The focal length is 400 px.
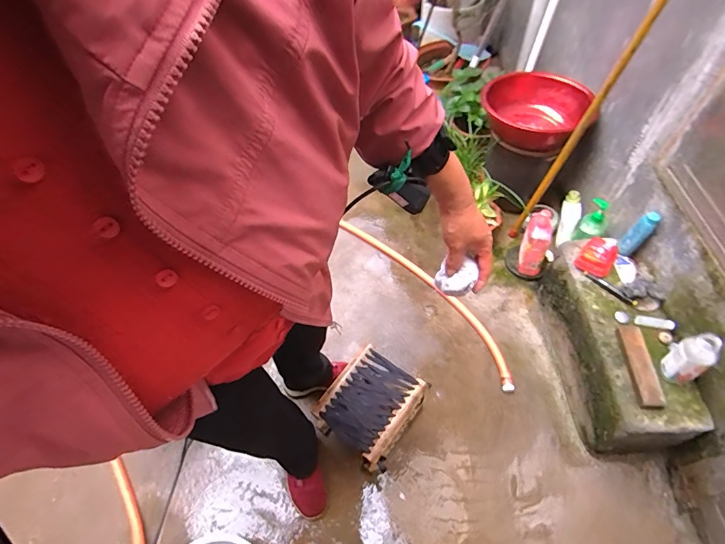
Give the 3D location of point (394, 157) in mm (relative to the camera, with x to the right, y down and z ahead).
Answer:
(37, -135, 476)

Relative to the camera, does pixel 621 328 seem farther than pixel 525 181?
No

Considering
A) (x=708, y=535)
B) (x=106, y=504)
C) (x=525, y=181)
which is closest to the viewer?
(x=708, y=535)

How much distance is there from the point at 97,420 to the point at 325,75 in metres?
0.226

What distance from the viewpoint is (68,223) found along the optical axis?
0.176 m

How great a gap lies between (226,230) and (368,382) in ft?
3.461

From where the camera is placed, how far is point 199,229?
0.649 ft

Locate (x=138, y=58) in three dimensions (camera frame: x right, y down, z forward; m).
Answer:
(-0.076, -0.072, 0.136)

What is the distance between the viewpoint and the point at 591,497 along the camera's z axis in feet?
3.844

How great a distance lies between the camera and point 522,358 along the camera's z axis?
1400 millimetres

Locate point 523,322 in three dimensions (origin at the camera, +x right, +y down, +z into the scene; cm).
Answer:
(59.6, 18.8, 149.1)

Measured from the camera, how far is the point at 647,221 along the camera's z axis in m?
1.204

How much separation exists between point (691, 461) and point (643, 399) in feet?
0.926

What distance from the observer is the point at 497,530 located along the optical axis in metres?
1.121

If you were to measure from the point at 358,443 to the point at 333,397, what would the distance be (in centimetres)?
14.4

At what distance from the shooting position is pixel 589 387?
1.205 metres

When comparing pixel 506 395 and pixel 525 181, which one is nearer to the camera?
pixel 506 395

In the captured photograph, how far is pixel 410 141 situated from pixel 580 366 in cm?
109.5

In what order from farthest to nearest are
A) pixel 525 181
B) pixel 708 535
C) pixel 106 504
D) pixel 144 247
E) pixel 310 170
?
pixel 525 181 → pixel 106 504 → pixel 708 535 → pixel 310 170 → pixel 144 247

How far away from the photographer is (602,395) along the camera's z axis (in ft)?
3.699

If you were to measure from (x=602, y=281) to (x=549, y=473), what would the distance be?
1.975ft

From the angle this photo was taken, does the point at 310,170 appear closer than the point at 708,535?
Yes

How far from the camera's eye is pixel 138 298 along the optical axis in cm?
20.7
